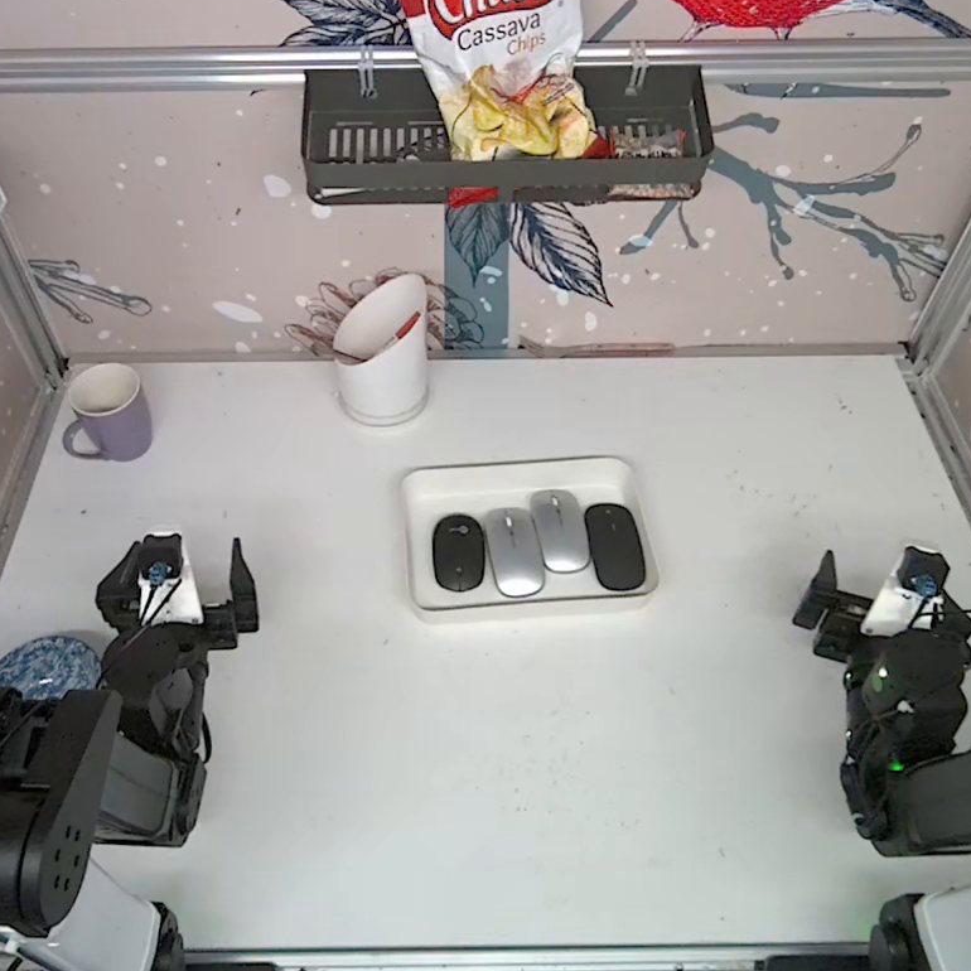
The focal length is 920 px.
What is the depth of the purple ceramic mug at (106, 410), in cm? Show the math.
Edges: (106, 362), (106, 459)
Actual size ≈ 11.5 cm
Size in pixels = 459 - 362 = 97 px
Distance = focal length · actual size / size in pixels = 920 · 11.5 / 97 = 109.1 cm
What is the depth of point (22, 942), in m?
0.474
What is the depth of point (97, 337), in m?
1.243
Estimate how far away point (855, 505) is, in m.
1.071
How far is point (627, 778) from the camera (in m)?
0.873
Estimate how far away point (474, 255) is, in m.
1.173
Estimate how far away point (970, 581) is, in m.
1.020
